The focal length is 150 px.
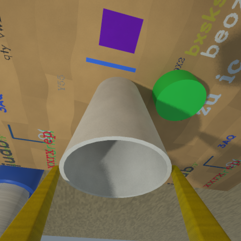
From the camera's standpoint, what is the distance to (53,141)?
0.794ft

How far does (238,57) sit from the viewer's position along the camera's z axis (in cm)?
15.9

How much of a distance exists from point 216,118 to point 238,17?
12.3 cm

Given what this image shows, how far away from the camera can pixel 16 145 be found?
249 millimetres

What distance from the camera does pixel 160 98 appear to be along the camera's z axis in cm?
16.1

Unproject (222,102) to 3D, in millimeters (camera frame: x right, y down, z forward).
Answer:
(133, -23, 195)

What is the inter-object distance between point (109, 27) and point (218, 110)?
6.82 inches

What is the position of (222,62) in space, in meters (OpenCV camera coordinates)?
(0.111, -0.062, 0.162)

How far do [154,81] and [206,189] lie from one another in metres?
2.37

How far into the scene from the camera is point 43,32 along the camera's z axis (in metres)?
0.14

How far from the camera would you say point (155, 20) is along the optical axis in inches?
5.39

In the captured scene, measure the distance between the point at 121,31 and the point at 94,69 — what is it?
47mm

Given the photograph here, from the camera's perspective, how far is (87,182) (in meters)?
0.13

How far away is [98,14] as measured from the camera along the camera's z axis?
5.27 inches

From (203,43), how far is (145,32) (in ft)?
0.20

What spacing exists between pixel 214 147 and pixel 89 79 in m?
0.23

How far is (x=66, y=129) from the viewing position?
0.738ft

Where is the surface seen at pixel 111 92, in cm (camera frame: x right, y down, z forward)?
(-0.9, -2.6, 13.5)
